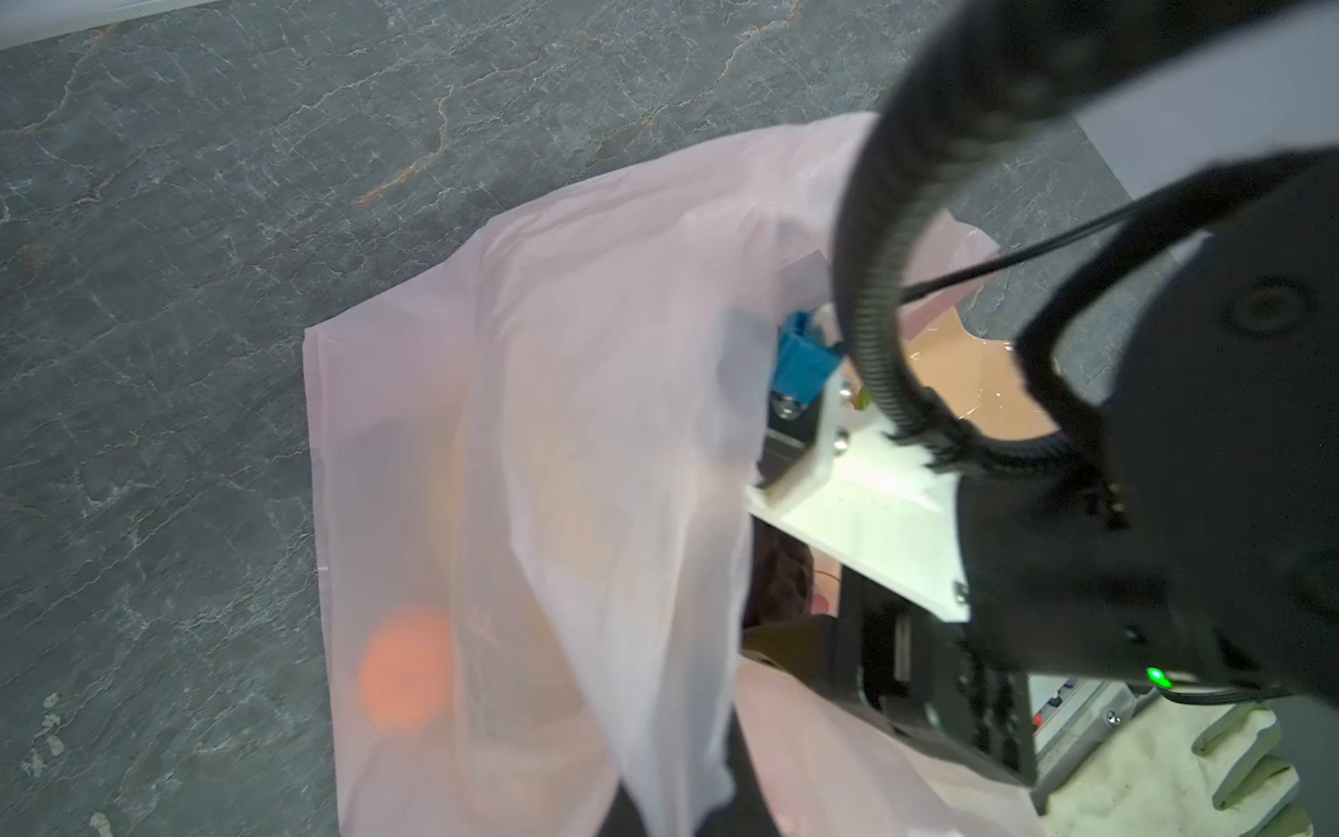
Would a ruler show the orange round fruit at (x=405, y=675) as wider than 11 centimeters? nope
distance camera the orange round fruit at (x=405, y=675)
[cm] 28.2 centimeters
